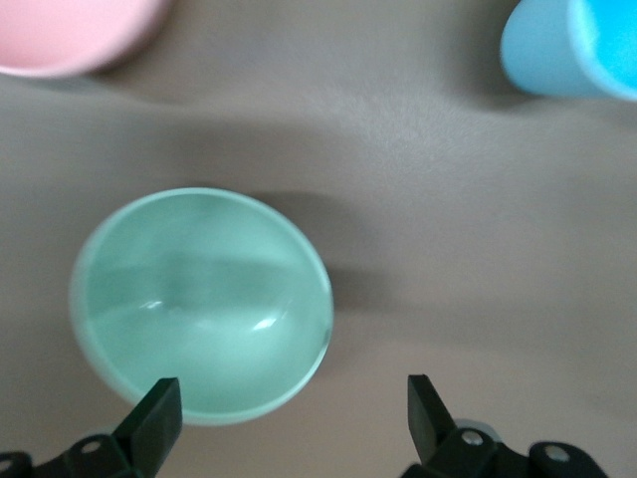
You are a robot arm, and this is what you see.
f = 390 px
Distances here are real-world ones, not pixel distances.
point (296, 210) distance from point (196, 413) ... 13 centimeters.
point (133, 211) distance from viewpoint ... 21 centimeters.
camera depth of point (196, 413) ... 22 centimeters.
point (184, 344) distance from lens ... 25 centimeters.
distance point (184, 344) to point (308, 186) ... 13 centimeters.
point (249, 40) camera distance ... 21 centimeters.
